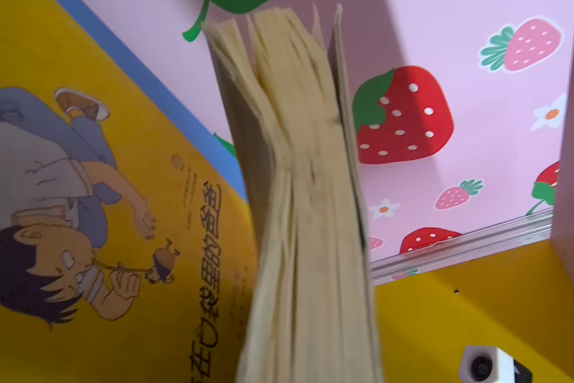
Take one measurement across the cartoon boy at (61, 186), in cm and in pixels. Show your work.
Physical size ≈ 9.1 cm
Endpoints: (57, 322), (64, 88)
Apparent size = √((64 − 57)² + (322 − 88)²) = 234 px
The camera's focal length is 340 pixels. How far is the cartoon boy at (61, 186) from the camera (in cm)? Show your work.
Depth = focal length × physical size ÷ apparent size = 340 × 9.1 ÷ 234 = 13.2 cm
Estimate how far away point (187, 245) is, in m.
0.18
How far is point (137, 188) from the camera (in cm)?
16.5
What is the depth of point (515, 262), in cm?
43.3
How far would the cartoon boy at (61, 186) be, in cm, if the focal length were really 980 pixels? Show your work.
Depth = focal length × physical size ÷ apparent size = 980 × 9.1 ÷ 234 = 38.1 cm
